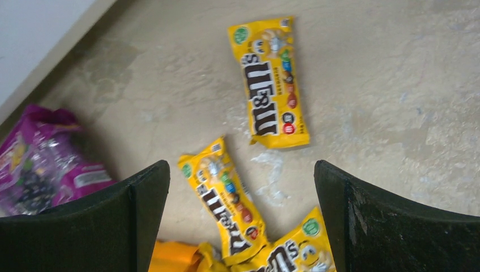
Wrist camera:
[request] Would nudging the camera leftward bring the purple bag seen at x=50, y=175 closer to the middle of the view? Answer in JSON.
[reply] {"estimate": "yes"}
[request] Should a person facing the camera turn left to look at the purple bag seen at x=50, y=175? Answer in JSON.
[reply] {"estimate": "no"}
